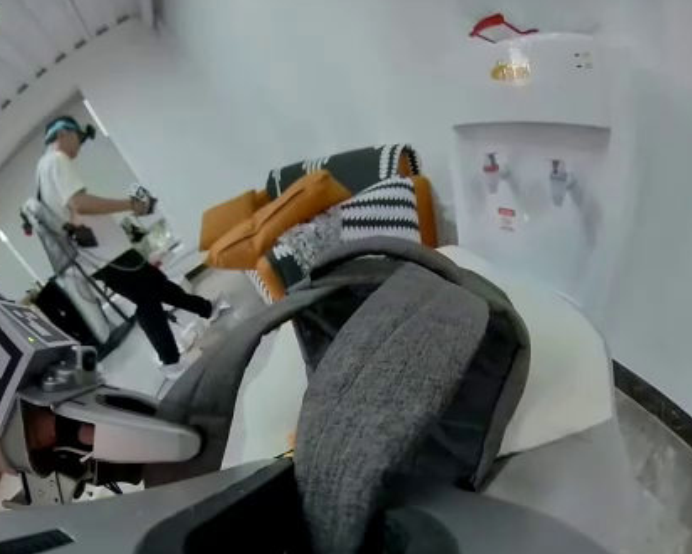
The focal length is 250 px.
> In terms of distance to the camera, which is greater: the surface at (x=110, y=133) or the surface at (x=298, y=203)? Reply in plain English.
The surface at (x=110, y=133), I'd say.
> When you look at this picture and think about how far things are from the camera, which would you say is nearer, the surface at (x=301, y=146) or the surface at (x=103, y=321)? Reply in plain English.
The surface at (x=301, y=146) sits closer.
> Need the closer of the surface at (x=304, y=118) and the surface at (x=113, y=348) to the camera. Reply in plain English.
The surface at (x=304, y=118), I think.
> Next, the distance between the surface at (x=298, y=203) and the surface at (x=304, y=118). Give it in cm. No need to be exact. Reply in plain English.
Looks like 82 cm.
